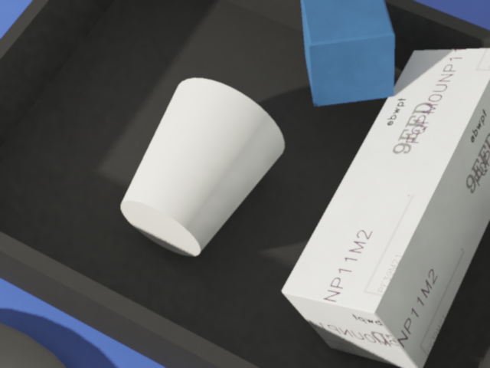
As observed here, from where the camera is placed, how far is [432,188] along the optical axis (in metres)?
0.520

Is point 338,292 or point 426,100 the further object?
point 426,100

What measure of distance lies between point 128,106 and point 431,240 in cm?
26.7

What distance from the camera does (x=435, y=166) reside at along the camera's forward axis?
0.531 meters

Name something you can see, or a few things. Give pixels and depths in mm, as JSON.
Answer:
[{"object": "block", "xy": [348, 50], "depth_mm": 562}]

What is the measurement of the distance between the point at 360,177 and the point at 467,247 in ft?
0.267

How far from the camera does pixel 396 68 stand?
0.674m

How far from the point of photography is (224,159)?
556 millimetres

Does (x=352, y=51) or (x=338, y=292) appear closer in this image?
(x=338, y=292)

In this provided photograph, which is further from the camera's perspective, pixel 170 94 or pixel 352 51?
pixel 170 94

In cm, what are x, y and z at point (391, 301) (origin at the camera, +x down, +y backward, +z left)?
(6.8, -49.5, -8.4)

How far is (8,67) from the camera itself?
61.4cm

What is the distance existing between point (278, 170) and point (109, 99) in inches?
5.72

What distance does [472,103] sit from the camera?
0.550m

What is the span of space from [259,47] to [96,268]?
223 mm

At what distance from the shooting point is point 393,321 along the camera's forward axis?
498 millimetres

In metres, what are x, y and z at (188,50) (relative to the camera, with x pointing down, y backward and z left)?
(-0.107, -0.689, 0.045)

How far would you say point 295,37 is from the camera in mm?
694
